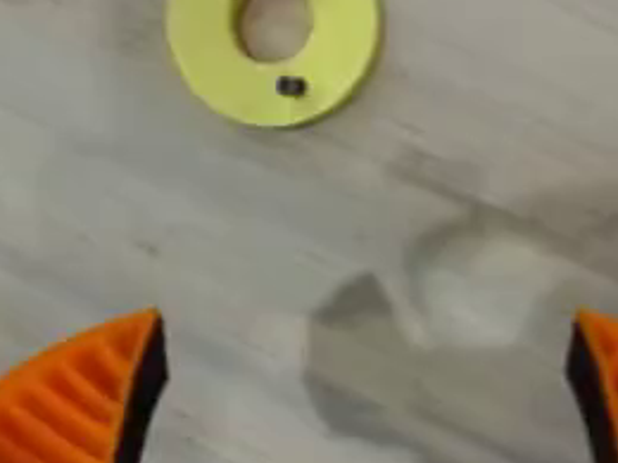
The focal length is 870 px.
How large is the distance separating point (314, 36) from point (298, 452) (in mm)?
181

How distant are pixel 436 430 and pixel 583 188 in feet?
0.399

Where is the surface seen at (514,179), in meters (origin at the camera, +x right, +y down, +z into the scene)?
(0.087, -0.022, 0.365)

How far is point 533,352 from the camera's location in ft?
1.200

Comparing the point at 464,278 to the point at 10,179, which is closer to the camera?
the point at 464,278

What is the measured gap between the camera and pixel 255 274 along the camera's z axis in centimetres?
38.7

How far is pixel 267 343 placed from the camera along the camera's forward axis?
0.387 m

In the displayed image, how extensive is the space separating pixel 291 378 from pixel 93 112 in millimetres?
149

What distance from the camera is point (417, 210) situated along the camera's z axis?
14.69 inches

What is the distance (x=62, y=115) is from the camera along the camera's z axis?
0.401m

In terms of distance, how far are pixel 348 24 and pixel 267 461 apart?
194 millimetres

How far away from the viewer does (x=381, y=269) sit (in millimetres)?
377

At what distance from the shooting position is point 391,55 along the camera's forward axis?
0.373 meters

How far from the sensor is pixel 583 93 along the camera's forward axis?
1.178 feet

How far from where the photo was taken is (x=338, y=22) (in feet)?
1.184

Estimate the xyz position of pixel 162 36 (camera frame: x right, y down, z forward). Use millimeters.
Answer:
(-64, -85, 391)

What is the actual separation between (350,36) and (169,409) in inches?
7.24

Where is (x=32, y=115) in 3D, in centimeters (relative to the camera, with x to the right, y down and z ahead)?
(-12.5, -5.2, 40.3)

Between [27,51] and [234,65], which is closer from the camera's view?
[234,65]

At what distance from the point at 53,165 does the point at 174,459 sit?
146mm
